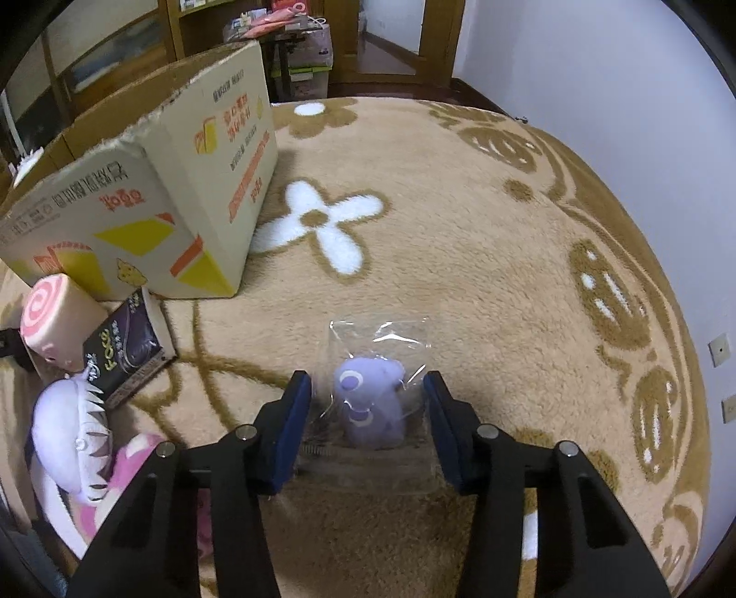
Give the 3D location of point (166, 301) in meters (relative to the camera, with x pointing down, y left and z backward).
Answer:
(-0.003, 0.126, -0.146)

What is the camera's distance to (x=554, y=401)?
0.389 feet

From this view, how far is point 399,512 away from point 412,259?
0.13 meters

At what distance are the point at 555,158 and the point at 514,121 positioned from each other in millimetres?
78

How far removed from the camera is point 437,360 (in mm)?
130

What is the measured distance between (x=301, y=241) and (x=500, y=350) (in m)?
0.13

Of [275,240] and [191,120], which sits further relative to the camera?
[275,240]

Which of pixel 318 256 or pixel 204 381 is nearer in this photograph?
pixel 204 381

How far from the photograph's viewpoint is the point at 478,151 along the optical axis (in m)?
0.22

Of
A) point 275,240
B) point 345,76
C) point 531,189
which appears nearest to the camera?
point 275,240

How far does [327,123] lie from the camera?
0.24m

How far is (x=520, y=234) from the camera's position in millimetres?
166

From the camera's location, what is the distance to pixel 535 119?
3.177ft

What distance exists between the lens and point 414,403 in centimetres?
11.8

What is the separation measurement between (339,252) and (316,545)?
0.497 feet

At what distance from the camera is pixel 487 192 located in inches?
7.31

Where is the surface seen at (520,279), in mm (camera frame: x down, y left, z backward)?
(-15, -91, -151)

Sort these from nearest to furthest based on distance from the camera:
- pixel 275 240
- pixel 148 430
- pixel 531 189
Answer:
pixel 148 430 < pixel 275 240 < pixel 531 189

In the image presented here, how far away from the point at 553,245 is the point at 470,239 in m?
0.07

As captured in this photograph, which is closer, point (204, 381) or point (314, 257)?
point (204, 381)

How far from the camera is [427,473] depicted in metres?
0.10

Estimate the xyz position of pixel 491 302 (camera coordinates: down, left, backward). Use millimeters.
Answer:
(-1, -67, -145)
